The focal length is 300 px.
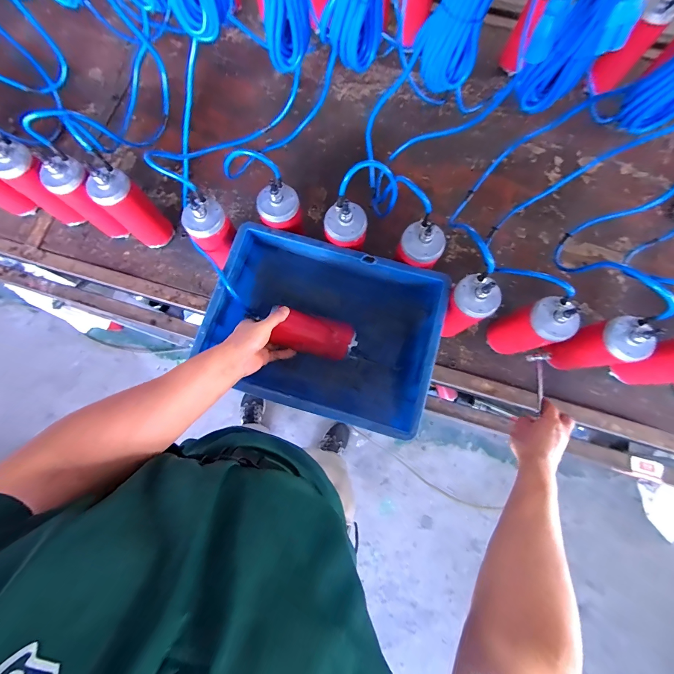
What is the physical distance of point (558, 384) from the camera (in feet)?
2.248

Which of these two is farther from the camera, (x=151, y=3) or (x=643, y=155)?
(x=643, y=155)

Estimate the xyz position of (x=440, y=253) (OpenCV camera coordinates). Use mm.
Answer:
(179, -145, 525)

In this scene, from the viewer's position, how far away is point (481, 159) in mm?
759

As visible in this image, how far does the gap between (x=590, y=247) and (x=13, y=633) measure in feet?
3.197

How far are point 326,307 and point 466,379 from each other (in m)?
0.336

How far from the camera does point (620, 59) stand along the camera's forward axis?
0.679 m

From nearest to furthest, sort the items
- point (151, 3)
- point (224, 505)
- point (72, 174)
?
1. point (224, 505)
2. point (151, 3)
3. point (72, 174)

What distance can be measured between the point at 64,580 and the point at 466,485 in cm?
144.0

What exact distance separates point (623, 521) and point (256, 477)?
5.694 ft

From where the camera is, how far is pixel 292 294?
61.1 centimetres

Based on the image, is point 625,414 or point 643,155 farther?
point 643,155

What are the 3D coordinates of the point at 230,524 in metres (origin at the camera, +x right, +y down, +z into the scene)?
(-0.098, 0.173, 0.280)

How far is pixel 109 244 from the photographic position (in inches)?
28.36

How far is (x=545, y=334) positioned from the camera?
0.501 m

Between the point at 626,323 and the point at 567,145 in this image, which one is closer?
the point at 626,323

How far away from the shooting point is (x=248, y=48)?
0.735 meters

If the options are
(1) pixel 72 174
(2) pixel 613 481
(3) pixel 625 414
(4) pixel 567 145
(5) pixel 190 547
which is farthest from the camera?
(2) pixel 613 481

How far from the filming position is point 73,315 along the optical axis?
142.1 cm

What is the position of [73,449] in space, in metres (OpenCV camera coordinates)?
(-0.271, 0.115, 0.312)

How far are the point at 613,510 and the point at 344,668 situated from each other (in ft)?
5.547

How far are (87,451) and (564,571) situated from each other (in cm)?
54.8

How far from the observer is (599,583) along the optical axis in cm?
127.4
